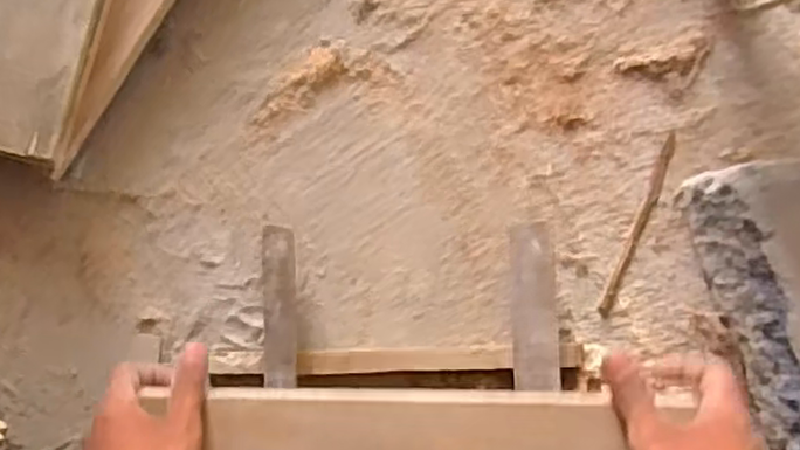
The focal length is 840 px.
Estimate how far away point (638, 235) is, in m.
0.60
